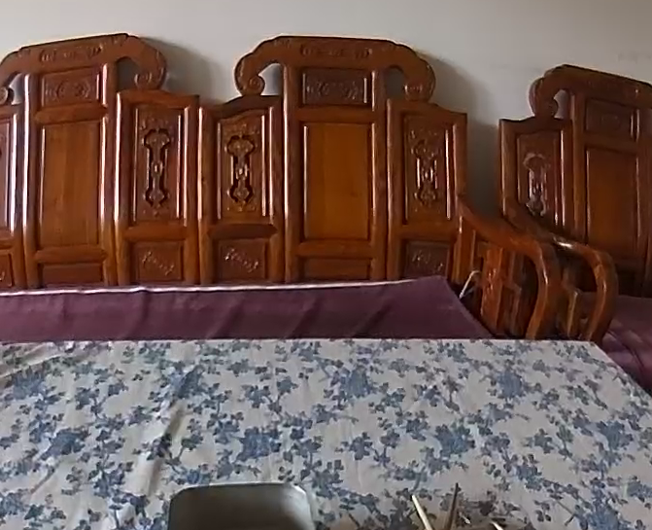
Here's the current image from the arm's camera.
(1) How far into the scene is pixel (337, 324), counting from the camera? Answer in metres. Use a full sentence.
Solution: Pixel (337, 324) appears at a camera distance of 1.282 metres.
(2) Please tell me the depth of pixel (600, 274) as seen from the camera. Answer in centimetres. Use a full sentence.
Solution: Relative to the camera, pixel (600, 274) sits at a depth of 106.5 centimetres.
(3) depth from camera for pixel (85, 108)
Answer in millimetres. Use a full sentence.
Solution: From the lens, pixel (85, 108) is about 1482 millimetres away.
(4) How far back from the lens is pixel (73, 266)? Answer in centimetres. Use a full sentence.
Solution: From the viewpoint of this photo, pixel (73, 266) is 150.5 centimetres away.
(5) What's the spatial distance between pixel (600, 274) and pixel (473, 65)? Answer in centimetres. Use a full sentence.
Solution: A string stretched from pixel (600, 274) to pixel (473, 65) would measure 78.5 centimetres.
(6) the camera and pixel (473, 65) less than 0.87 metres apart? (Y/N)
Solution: N.
